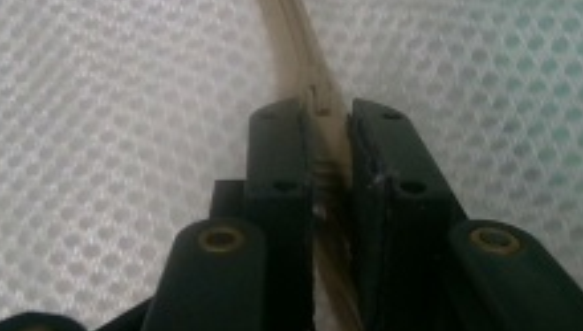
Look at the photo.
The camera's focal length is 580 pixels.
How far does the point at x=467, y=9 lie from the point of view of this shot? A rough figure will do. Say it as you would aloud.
Thirteen centimetres

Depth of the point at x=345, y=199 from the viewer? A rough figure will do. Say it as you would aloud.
Ten centimetres

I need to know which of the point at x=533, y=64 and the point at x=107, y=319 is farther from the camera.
The point at x=533, y=64

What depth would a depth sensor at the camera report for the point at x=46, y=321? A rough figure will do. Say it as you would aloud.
Six centimetres

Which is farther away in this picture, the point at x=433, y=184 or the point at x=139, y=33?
The point at x=139, y=33

